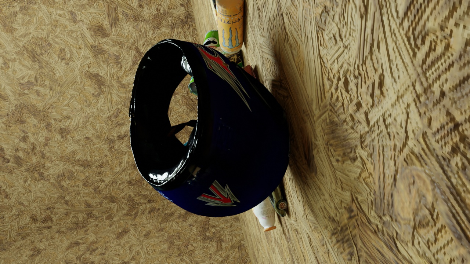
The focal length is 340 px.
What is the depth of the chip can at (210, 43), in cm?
103.8
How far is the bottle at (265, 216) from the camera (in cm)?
90.5
